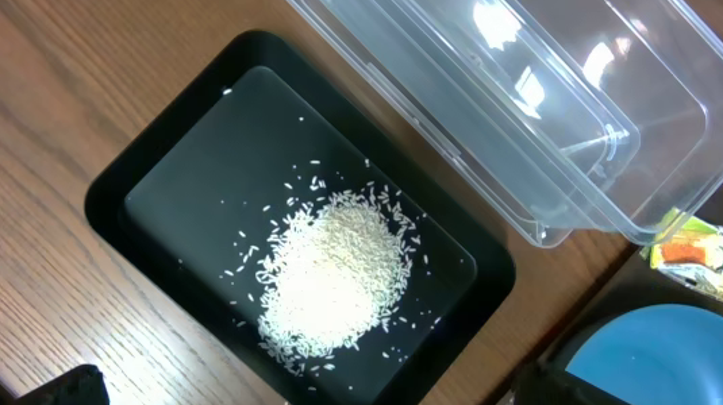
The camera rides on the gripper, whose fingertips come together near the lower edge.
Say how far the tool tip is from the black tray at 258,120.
about 283 mm
